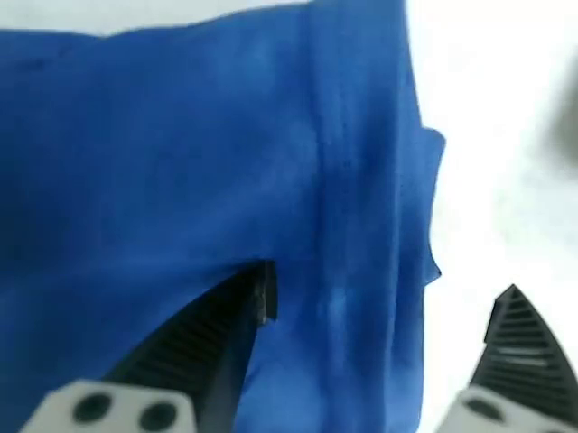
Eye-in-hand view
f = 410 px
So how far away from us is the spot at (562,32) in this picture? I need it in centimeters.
I'd estimate 12.1 cm.
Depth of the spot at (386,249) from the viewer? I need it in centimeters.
Maybe 12.9 cm.
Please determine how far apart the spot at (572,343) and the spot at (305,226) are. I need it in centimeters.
Just about 11.1 cm.
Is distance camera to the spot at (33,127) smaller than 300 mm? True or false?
True
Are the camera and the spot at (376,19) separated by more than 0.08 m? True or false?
True
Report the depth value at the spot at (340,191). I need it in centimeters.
About 12.6 cm from the camera.
